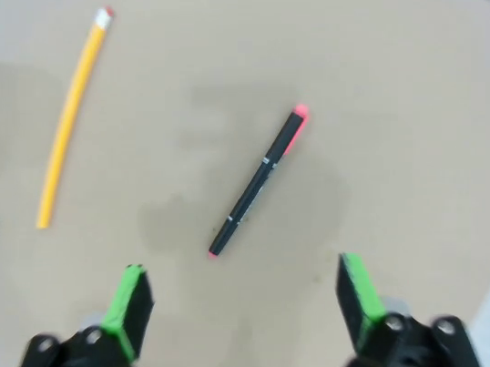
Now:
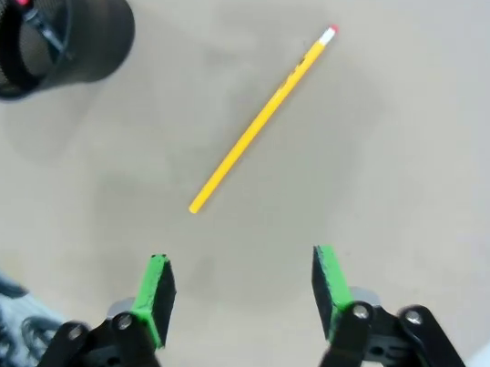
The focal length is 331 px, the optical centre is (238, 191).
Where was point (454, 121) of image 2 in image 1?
[273, 40]
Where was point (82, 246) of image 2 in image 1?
out of view
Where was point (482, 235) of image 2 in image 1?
[388, 159]
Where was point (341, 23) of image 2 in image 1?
[115, 2]
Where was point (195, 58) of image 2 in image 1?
[10, 86]
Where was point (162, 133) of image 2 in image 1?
[2, 160]
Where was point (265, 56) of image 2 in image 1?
[58, 59]
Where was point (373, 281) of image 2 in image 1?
[266, 258]
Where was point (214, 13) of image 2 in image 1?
[16, 43]
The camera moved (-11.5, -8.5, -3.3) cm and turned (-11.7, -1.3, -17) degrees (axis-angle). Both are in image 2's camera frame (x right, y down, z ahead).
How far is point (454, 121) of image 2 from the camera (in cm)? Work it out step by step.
Match in image 1: (273, 40)
Lens distortion: too large to triangulate
Depth ~ 23.6 cm
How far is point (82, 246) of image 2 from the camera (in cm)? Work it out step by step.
Match in image 1: out of view, so can't triangulate
Depth ~ 30.1 cm
